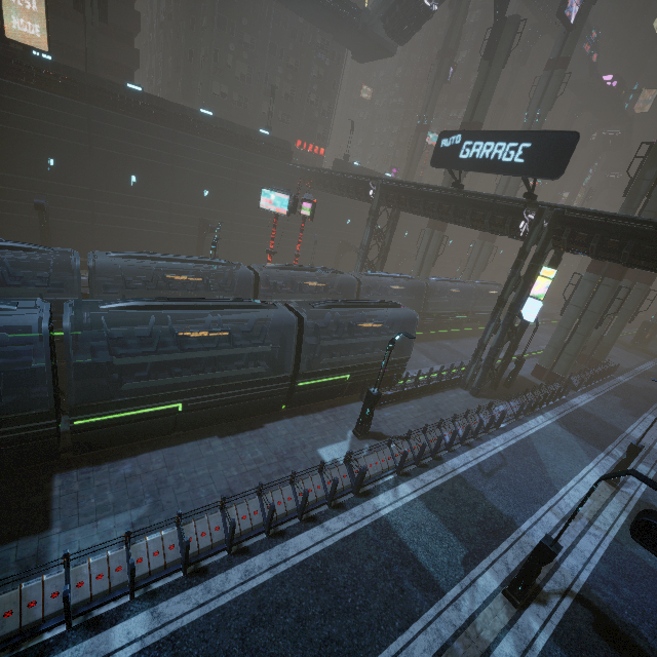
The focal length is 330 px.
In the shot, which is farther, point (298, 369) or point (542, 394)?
point (542, 394)

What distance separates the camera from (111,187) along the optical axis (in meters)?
27.9

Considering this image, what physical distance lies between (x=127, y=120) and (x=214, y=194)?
8542 mm

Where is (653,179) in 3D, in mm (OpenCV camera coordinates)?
(21358, -9818, 21594)

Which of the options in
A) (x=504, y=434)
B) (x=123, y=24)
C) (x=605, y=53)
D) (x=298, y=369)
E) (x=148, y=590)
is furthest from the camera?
(x=605, y=53)

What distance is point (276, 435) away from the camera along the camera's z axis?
46.8 feet

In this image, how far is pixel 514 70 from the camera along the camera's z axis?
5397cm

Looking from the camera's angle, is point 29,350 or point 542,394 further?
point 542,394

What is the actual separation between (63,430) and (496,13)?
4212 cm

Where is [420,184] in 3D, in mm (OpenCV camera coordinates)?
(6389, -10030, 22844)

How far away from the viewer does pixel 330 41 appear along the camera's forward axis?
41562mm

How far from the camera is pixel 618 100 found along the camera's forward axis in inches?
2547

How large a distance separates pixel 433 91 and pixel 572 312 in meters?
38.3

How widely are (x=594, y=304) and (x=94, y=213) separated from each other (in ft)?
132

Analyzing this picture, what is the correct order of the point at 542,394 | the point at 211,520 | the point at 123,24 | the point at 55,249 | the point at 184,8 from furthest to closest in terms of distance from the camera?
the point at 184,8 > the point at 123,24 > the point at 55,249 > the point at 542,394 > the point at 211,520

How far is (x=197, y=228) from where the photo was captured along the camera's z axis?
108ft

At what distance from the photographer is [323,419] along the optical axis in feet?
52.6

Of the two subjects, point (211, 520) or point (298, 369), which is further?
point (298, 369)

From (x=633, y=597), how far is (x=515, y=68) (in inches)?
2765

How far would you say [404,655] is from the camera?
821cm

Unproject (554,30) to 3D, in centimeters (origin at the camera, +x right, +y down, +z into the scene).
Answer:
(3467, -4567, 5031)

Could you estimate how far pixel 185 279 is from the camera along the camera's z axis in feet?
56.6

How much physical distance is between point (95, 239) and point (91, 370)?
2208cm
